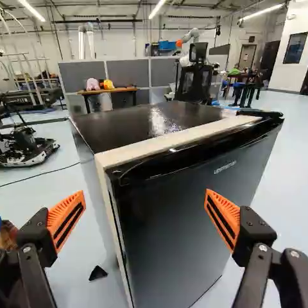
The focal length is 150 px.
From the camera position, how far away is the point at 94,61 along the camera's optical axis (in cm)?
262.1

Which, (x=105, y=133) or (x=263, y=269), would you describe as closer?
(x=263, y=269)

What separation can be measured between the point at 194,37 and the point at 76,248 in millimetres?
4011

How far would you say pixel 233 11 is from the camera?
20.348 ft

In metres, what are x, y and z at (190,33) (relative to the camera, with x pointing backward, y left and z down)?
(-3.208, -0.719, -2.416)

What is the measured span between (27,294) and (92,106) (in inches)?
129.86

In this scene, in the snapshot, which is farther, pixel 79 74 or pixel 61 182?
pixel 79 74

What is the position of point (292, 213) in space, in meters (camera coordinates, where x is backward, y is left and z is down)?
(-1.134, -0.989, 0.432)

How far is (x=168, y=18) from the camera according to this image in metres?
5.988

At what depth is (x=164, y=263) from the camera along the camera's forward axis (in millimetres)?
345

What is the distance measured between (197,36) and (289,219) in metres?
3.500

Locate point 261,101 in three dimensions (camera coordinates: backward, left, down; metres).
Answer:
(-5.073, -3.367, -1.648)

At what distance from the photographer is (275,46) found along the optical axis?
617.6 cm

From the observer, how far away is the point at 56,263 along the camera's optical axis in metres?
0.792

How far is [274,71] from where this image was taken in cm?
633.9

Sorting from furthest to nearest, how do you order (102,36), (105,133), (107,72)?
(102,36) → (107,72) → (105,133)

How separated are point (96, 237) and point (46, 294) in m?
1.029

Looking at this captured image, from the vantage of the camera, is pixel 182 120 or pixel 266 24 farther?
pixel 266 24

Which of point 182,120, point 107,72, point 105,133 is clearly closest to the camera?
point 105,133

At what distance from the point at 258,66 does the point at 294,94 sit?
6.093 feet

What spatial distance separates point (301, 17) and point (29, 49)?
351.57 inches

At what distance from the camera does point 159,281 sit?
1.209ft

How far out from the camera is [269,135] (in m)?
0.400
